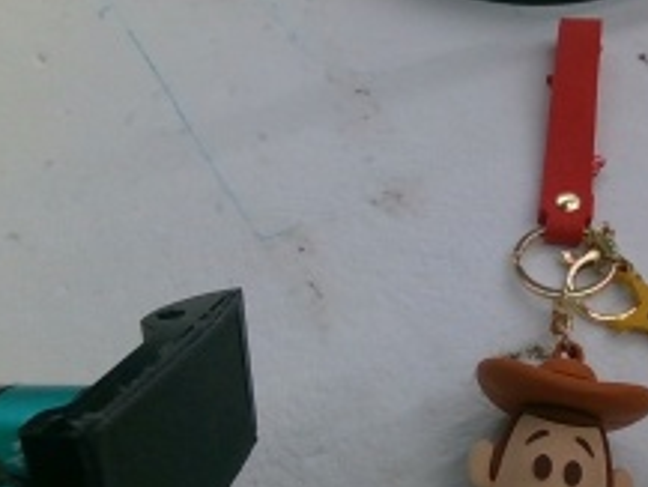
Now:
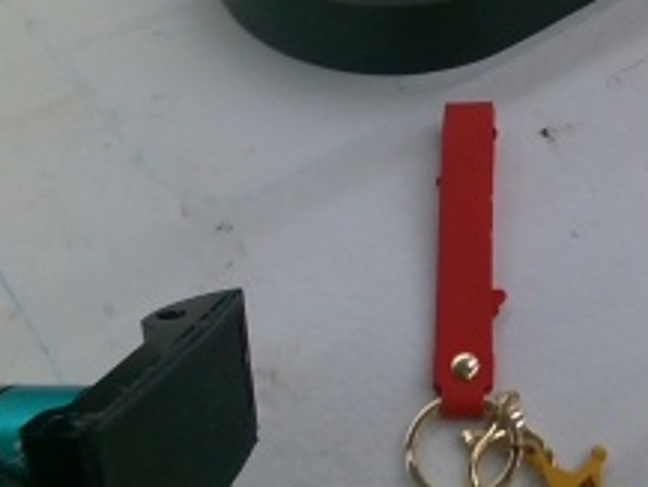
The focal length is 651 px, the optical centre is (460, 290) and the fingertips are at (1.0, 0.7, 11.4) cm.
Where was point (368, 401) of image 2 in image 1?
[480, 225]
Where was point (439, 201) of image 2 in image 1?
[549, 92]
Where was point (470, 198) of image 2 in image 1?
[578, 87]
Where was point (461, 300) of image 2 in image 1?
[566, 159]
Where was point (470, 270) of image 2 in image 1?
[576, 137]
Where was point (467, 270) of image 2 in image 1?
[573, 137]
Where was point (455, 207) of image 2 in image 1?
[565, 92]
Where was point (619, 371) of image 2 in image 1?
out of view
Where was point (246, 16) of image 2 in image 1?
out of view
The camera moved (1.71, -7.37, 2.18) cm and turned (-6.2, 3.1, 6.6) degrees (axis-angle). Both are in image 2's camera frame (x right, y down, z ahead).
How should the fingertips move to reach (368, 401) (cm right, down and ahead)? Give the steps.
Same point in image 1: (480, 225)
Lens distortion: small
Corrected for the turn = (480, 225) rotated by (6.2, -3.1, -6.6) degrees = (433, 153)
Disparity in y = 153 − 401 = -248 px
Pixels from centre = 153 − 290 = -137 px
Depth = (focal length × move down − pixels from centre × move ahead) / disparity = (651 × (-7.37) − (-137) × 2.18) / (-248) = (-4797.87 − (-298.66)) / (-248) = -4499.21 / (-248) = 18.1 cm
Right of the camera = (x − centre x) × depth / focal length = (368 − 460) × 18.1 / 651 = -2.6 cm
Down from the camera = (y − centre y) × depth / focal length = (401 − 290) × 18.1 / 651 = 3.1 cm
From the fingertips = (right, down, depth) − fingertips = (-2.6, 3.1, 18.1) − (1.0, 0.7, 11.4) = (-3.6, 2.4, 6.7) cm
Between the fingers? no
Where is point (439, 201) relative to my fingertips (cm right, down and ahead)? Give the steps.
Same point in image 1: (549, 92)
Lens distortion: small
Corrected for the turn = (549, 92) rotated by (6.2, -3.1, -6.6) degrees = (488, 6)
Disparity in y = 6 − 201 = -195 px
Pixels from centre = 6 − 290 = -284 px
Depth = (focal length × move down − pixels from centre × move ahead) / disparity = (651 × (-7.37) − (-284) × 2.18) / (-195) = (-4797.87 − (-619.12)) / (-195) = -4178.75 / (-195) = 21.4 cm
Right of the camera = (x − centre x) × depth / focal length = (439 − 460) × 21.4 / 651 = -0.7 cm
Down from the camera = (y − centre y) × depth / focal length = (201 − 290) × 21.4 / 651 = -2.9 cm
From the fingertips = (right, down, depth) − fingertips = (-0.7, -2.9, 21.4) − (1.0, 0.7, 11.4) = (-1.7, -3.6, 10.0) cm
Between the fingers? no
